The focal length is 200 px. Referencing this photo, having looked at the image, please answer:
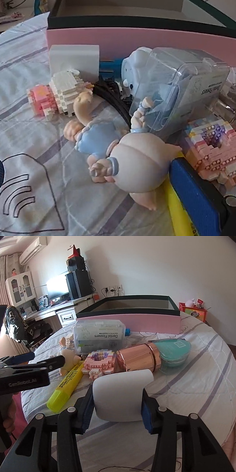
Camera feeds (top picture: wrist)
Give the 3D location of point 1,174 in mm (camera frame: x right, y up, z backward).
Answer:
(-66, -35, -98)

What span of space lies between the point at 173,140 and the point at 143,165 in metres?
0.051

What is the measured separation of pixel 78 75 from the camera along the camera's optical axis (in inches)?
6.77

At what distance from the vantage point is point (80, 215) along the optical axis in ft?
0.364

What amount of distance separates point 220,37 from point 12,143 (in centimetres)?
26.7

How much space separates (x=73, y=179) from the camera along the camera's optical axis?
0.127 metres

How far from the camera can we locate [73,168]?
0.133 meters

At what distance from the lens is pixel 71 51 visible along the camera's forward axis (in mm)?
177

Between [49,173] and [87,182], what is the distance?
0.027 m

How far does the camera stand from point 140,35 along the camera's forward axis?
21.2 centimetres

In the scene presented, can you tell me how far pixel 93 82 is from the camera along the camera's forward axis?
195 mm

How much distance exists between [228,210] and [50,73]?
183 millimetres

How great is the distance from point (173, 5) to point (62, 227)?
468 mm

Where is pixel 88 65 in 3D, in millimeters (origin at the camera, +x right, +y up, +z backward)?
(-28, 50, -185)

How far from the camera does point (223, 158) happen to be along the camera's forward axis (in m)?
0.127

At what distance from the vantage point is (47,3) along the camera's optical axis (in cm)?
107.4

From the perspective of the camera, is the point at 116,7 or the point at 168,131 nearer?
the point at 168,131

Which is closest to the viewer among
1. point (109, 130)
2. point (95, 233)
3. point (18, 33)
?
point (95, 233)

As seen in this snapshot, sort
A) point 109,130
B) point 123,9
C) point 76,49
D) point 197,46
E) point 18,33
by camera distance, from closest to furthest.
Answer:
point 109,130
point 76,49
point 197,46
point 18,33
point 123,9

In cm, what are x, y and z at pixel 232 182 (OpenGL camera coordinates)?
(8.5, -4.7, -12.2)

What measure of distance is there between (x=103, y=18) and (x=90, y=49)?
0.144 feet

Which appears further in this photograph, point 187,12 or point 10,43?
point 187,12

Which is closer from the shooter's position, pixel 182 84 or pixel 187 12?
pixel 182 84
